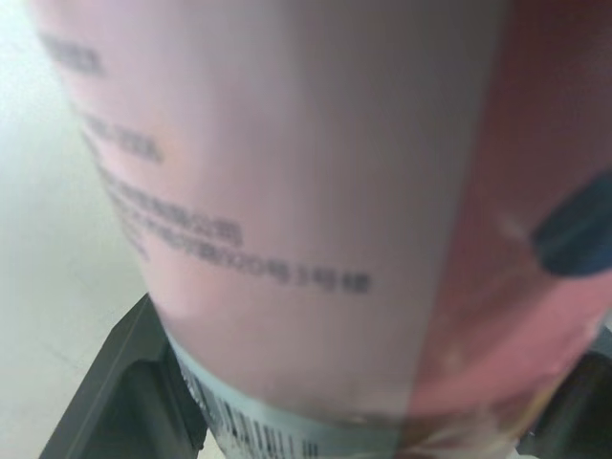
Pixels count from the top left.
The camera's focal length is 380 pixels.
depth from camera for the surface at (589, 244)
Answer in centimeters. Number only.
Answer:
4.7
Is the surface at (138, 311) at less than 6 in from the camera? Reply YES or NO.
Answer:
YES
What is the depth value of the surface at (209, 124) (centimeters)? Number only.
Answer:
3.9
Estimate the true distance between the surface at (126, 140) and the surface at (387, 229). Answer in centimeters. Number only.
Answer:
3.2
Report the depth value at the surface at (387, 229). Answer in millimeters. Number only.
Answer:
40
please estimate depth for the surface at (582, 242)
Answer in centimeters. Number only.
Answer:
4.6
